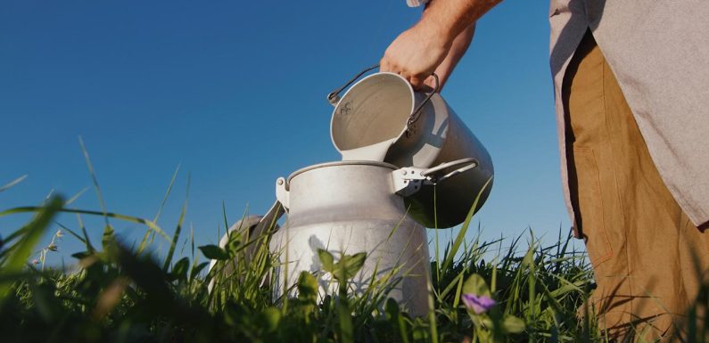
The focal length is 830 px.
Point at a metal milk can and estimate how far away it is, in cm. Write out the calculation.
Location: (356, 227)
Opposite edges: (277, 199), (427, 249)
Span in pixels = √((427 − 277)² + (249 − 199)²) = 158 px
True span ≈ 22.4 cm
Depth = focal length × true span / span in pixels = 830 × 22.4 / 158 = 117.7 cm
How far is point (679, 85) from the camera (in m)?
1.116
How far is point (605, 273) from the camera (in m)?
1.265
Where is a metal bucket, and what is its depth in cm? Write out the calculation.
Location: (412, 142)
Opposite edges: (342, 86), (483, 202)
Span in pixels = √((483 − 342)² + (202 − 86)²) = 183 px
True span ≈ 31.3 cm
Depth = focal length × true span / span in pixels = 830 × 31.3 / 183 = 142.0 cm
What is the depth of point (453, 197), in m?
1.423
